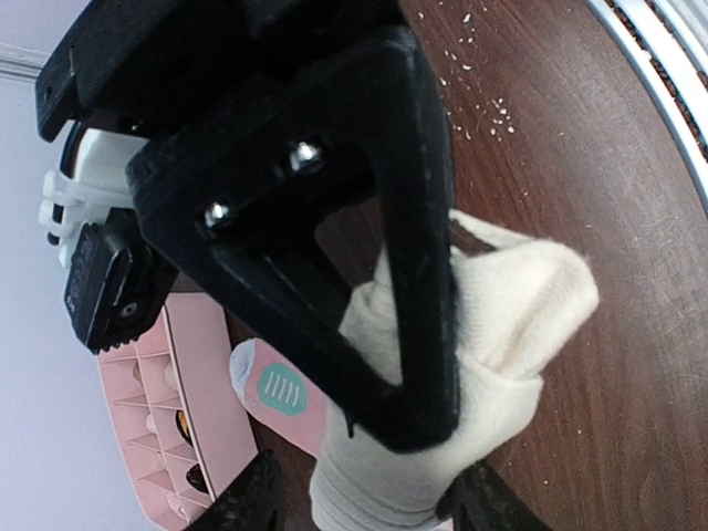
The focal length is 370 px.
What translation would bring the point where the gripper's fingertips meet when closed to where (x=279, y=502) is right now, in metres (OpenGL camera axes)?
(-0.026, -0.013, -0.001)

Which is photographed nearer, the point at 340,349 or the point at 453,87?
the point at 340,349

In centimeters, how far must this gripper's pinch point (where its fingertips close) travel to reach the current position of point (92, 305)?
10.0

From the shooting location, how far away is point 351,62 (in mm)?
49

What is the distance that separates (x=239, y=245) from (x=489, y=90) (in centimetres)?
23.8

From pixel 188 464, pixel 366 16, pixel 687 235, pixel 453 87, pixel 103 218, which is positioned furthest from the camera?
pixel 188 464

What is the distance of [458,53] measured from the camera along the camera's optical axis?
24.6 cm

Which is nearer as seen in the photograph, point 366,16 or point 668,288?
point 366,16

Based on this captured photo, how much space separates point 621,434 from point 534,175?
0.191 m

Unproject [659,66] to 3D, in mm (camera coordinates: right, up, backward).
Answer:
(205, 145, -173)

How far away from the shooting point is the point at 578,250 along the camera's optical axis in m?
0.216

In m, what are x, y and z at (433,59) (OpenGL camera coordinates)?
(0.055, 0.172, -0.257)

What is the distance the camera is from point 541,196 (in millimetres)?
227

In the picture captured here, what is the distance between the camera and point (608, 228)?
0.205 meters

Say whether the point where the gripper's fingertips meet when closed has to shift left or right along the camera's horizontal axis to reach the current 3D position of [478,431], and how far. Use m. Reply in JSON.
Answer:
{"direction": "right", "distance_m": 0.022}

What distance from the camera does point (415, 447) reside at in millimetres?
72

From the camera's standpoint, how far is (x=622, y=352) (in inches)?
7.98

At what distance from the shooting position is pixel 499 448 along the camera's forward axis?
9.70 inches

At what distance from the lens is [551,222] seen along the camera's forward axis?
22.4 centimetres

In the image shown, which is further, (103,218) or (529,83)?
(529,83)

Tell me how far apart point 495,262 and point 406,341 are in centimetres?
2.1

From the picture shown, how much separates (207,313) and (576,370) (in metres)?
0.334

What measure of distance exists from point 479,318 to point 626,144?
22.1cm

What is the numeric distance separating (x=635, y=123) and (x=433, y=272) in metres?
0.235

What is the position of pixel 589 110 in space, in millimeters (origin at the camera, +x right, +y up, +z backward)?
(153, 113, -204)

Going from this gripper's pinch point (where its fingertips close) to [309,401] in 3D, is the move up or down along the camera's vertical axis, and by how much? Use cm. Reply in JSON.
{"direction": "down", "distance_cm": 5.9}

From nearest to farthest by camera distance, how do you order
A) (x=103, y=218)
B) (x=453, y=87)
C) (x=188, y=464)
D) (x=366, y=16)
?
1. (x=366, y=16)
2. (x=103, y=218)
3. (x=453, y=87)
4. (x=188, y=464)
